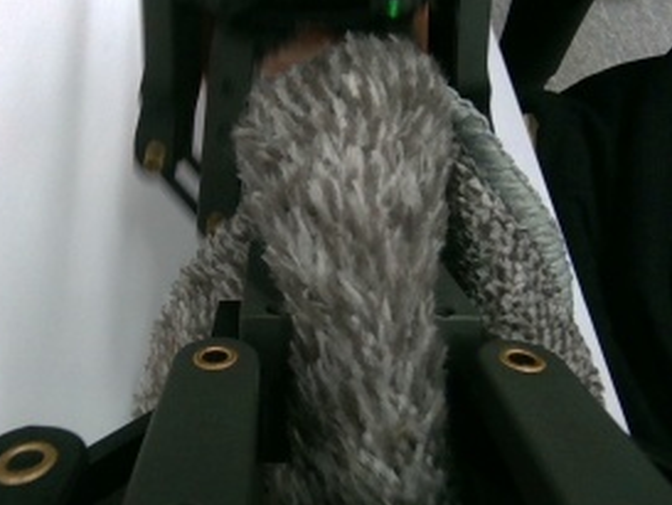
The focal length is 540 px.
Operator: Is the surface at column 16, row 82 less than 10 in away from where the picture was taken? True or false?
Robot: true
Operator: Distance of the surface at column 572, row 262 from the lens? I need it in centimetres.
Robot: around 29.8 cm
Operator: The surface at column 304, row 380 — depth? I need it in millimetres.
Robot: around 76 mm
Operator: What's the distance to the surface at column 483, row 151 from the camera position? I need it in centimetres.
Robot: around 10.4 cm
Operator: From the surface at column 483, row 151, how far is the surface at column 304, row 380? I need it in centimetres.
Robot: around 5.6 cm
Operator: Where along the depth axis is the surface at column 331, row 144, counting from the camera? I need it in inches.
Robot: around 3.2 in
